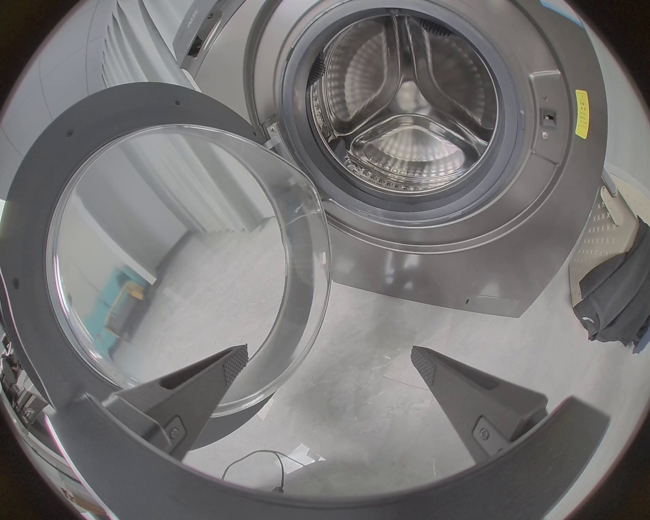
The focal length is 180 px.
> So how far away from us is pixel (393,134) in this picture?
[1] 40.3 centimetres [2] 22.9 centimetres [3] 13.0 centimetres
[1] 40.3 centimetres
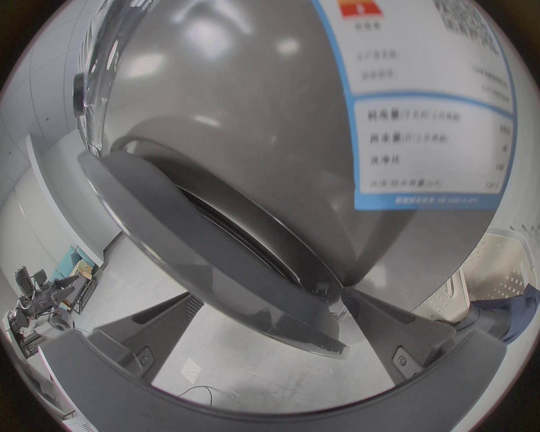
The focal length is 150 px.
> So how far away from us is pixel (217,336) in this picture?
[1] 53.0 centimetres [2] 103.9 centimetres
[1] 53.0 centimetres
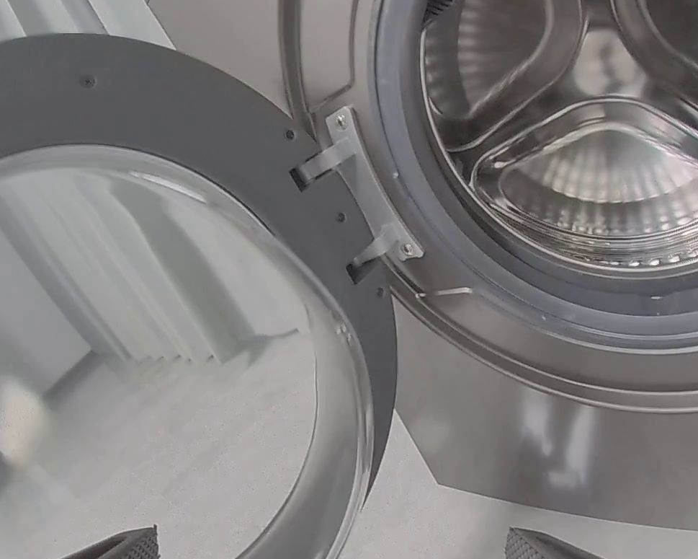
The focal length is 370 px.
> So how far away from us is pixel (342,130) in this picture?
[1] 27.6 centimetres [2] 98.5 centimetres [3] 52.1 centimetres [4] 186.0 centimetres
[1] 27.6 centimetres
